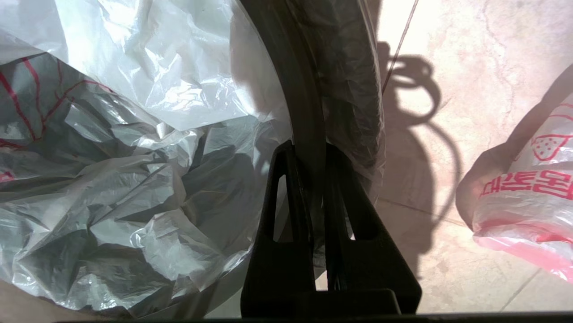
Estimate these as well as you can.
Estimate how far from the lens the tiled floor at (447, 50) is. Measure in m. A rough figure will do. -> I'd estimate 0.31 meters.
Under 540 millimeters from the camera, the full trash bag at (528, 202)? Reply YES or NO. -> YES
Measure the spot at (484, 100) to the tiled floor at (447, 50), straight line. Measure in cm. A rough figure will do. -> I'd say 7 centimeters.
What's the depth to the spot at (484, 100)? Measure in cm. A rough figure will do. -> Around 32 centimeters.
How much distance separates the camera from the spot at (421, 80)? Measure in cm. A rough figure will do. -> 33 centimeters or so.
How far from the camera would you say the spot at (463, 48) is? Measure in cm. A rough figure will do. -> 30 centimeters, roughly.
